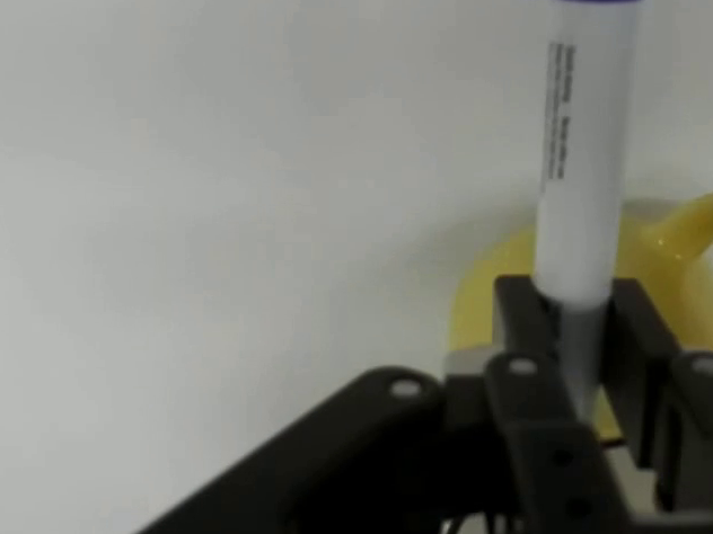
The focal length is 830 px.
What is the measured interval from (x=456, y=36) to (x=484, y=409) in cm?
14.2

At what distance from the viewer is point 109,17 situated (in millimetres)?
251

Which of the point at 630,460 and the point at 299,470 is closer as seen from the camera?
the point at 299,470

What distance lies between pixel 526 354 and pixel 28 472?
300mm

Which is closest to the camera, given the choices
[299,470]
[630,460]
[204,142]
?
[299,470]

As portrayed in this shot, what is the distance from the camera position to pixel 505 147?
0.25 meters

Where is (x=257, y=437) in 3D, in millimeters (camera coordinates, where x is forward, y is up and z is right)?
(337, -68, -39)

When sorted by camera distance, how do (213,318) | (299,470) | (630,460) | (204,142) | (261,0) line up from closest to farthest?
(299,470) → (630,460) → (261,0) → (204,142) → (213,318)

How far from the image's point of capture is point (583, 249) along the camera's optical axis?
14.9 centimetres

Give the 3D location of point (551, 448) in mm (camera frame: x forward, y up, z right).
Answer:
(99, -22, 23)

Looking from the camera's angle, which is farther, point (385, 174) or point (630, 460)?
point (385, 174)

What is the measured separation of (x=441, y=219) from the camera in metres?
0.27

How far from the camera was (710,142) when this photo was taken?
239 mm

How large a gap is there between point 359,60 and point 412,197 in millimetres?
48

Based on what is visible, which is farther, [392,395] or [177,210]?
[177,210]

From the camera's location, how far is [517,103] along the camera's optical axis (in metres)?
0.24

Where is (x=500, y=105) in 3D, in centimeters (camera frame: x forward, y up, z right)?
(24.4, 4.9, 4.3)

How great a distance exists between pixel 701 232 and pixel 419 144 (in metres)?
0.09

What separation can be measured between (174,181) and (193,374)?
0.08 m

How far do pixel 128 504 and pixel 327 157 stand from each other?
7.70 inches

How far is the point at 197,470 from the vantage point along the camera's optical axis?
352mm

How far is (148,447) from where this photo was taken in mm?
349

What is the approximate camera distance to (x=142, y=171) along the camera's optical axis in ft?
0.91
